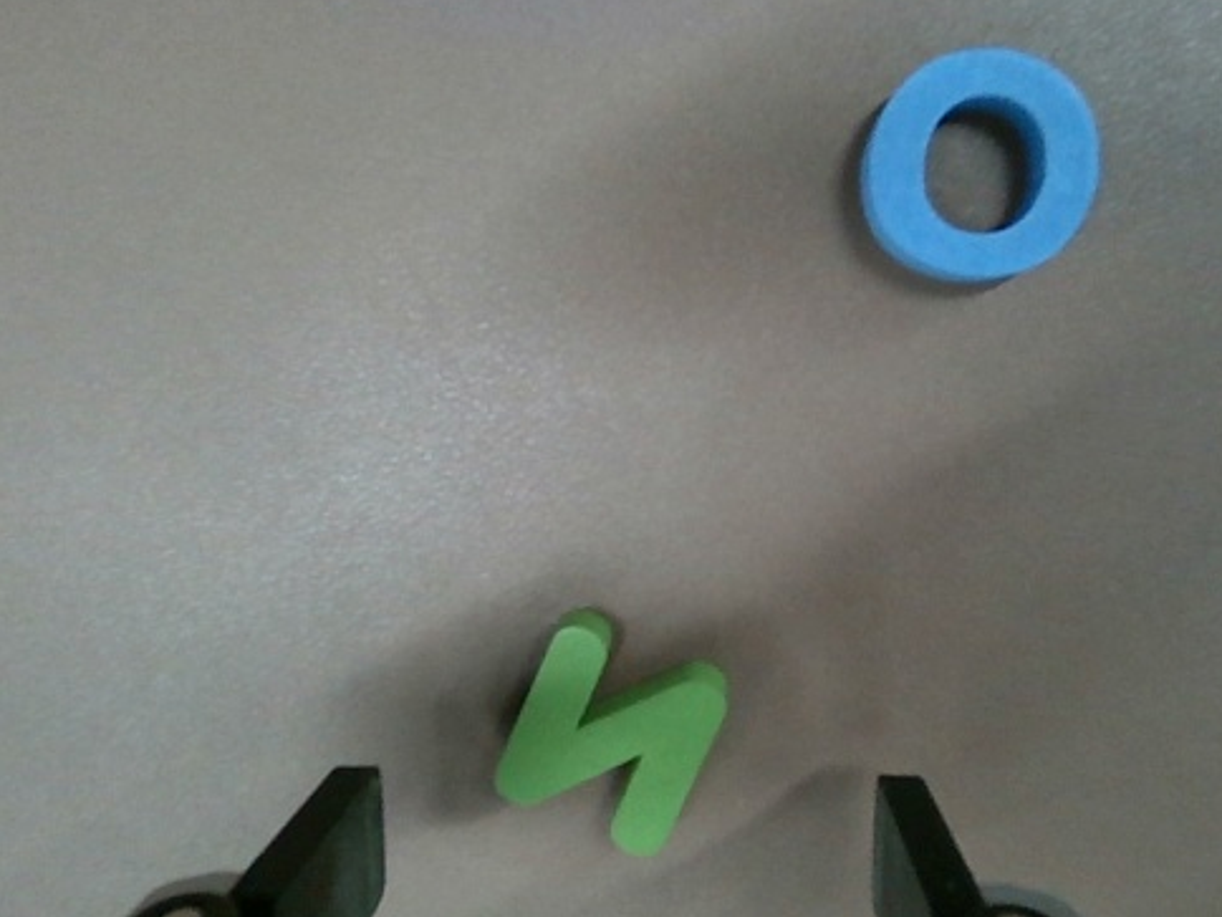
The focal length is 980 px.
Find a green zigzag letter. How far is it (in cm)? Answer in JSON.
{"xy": [612, 731], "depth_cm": 15.3}
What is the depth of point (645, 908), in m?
0.165
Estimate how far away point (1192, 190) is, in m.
0.145
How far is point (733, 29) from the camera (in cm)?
14.4
